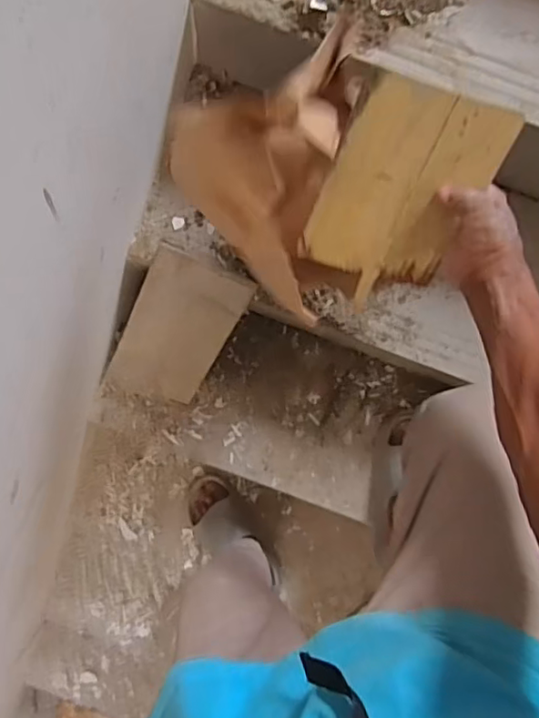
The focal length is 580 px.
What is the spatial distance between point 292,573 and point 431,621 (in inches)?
30.58

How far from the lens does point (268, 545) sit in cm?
118.4

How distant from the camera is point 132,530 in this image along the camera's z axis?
1.147m

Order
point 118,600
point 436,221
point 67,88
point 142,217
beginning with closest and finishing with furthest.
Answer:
point 67,88
point 436,221
point 142,217
point 118,600

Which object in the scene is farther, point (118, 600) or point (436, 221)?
point (118, 600)

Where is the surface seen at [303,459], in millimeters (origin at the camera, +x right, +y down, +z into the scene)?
(52, 175, 1011)

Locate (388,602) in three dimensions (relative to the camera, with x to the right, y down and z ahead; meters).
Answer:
(0.097, 0.208, 0.501)

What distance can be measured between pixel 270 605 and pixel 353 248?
0.427 meters

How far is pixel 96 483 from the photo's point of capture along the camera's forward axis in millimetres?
1130

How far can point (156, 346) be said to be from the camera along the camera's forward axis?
91.6 centimetres

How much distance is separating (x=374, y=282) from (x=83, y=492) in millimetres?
781

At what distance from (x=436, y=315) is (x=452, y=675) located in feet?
1.721

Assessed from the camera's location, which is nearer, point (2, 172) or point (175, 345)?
point (2, 172)

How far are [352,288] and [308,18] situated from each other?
1.003 ft

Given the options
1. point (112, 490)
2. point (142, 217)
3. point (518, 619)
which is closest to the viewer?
point (518, 619)

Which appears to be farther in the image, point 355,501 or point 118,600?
point 118,600

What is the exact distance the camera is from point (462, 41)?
26.53 inches

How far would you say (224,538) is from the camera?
1118 mm

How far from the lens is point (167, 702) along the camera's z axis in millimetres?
474

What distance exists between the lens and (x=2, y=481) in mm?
609

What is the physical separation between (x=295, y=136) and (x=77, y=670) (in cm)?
144.5

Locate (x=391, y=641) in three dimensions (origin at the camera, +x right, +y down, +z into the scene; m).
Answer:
(0.088, 0.211, 0.440)

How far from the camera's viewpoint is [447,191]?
1.797ft
